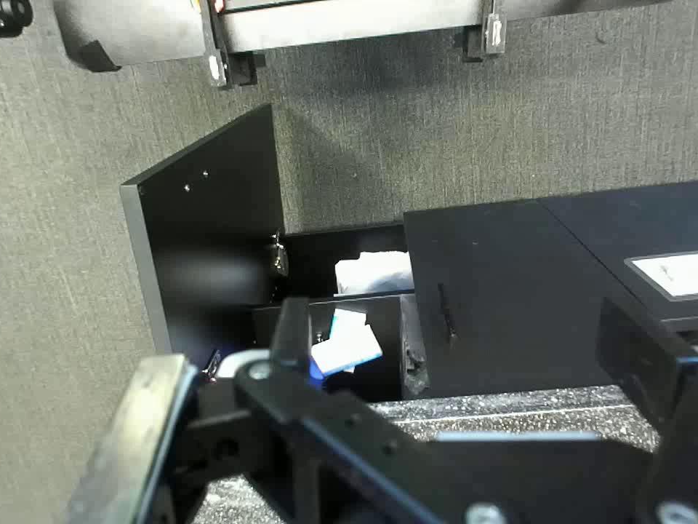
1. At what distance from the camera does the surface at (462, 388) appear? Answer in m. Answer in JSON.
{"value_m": 0.634}
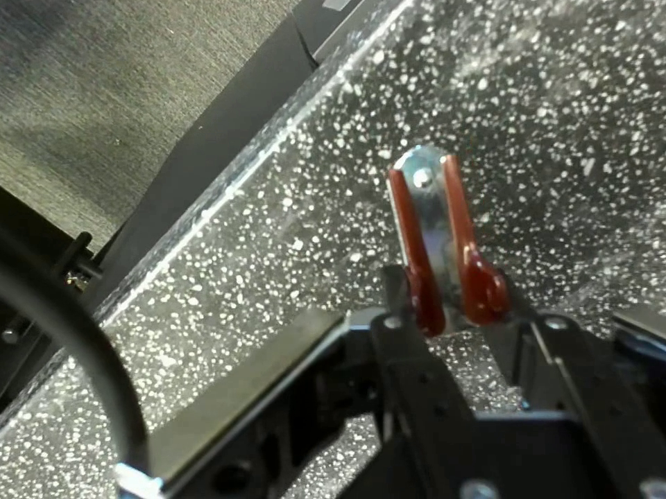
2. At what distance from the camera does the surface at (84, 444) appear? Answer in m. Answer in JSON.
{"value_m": 0.248}
